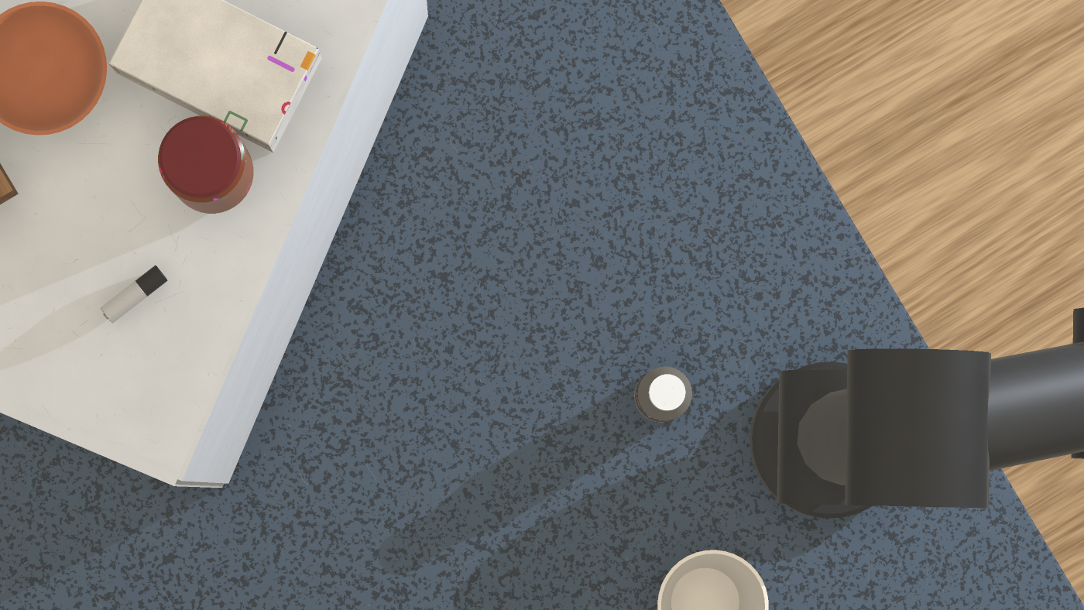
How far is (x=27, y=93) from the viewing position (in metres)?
2.749

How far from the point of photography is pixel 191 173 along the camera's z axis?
2623 mm

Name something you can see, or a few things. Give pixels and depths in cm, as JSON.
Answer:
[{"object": "box", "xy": [218, 64], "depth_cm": 269.5}, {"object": "bottle", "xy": [663, 394], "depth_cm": 316.7}]

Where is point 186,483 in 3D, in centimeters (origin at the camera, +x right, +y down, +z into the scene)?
(-26.4, 13.3, 285.0)

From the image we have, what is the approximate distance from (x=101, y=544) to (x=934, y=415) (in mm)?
895

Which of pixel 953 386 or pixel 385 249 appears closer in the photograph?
pixel 953 386

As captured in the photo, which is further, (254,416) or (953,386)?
(254,416)

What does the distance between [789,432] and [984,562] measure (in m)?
0.250

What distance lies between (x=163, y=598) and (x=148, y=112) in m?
0.643

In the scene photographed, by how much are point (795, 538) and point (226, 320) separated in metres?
0.716

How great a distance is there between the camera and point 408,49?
3.220m

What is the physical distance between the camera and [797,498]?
3.134 m

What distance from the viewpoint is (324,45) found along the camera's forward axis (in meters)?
2.759

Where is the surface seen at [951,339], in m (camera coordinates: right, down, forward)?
(0.421, 0.035, 3.945)

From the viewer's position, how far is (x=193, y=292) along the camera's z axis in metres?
2.749

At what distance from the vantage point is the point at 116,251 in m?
2.749

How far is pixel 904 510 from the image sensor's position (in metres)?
3.281

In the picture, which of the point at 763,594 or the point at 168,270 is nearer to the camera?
the point at 168,270
